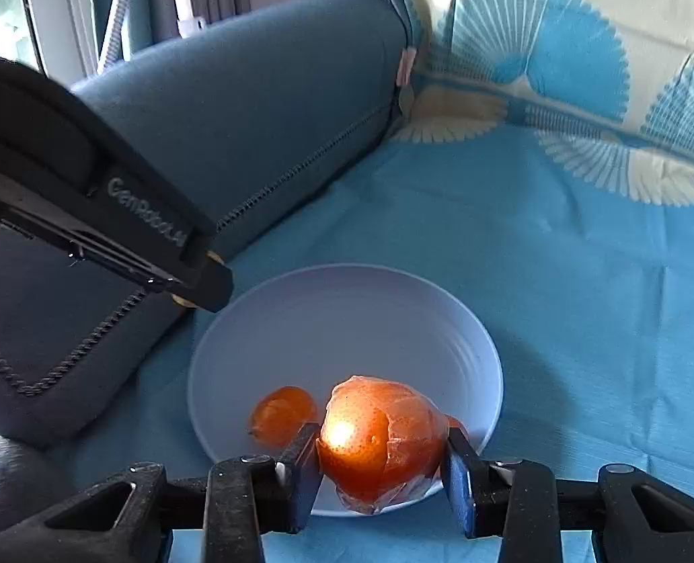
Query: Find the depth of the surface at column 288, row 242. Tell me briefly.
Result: About 45.7 cm.
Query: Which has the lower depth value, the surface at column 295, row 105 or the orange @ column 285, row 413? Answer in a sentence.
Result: The orange @ column 285, row 413 is closer.
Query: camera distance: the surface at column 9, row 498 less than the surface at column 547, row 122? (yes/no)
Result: yes
